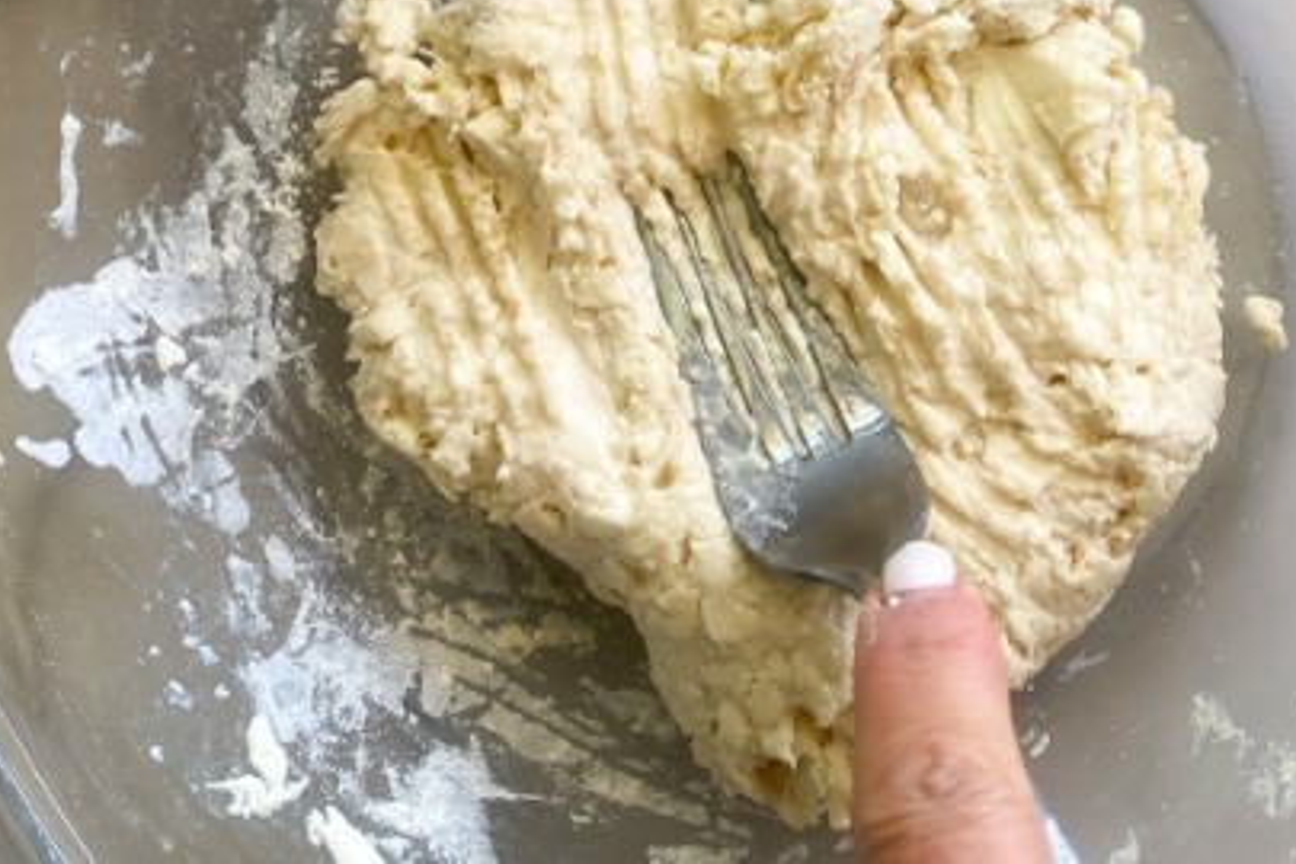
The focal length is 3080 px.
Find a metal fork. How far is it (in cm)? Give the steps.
Location: (779, 395)
Opposite edges: (664, 193), (865, 590)
Size in the image = √((865 − 664)² + (590 − 193)²) = 445 px
True size ≈ 5.5 cm
Depth = focal length × true size / size in the image = 3080 × 5.5 / 445 = 38.1 cm
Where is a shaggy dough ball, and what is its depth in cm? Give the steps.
Location: (868, 187)
Opposite edges: (324, 148), (1220, 385)
Size in the image = √((1220 − 324)² + (385 − 148)²) = 927 px
True size ≈ 11.4 cm
Depth = focal length × true size / size in the image = 3080 × 11.4 / 927 = 37.9 cm
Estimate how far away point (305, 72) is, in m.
0.40
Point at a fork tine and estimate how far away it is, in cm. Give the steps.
Location: (772, 318)
Opposite edges: (731, 161), (817, 449)
Size in the image = √((817 − 731)² + (449 − 161)²) = 301 px
True size ≈ 3.7 cm
Depth = focal length × true size / size in the image = 3080 × 3.7 / 301 = 37.9 cm
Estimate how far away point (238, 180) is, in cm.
39.1
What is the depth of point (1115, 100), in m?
0.38
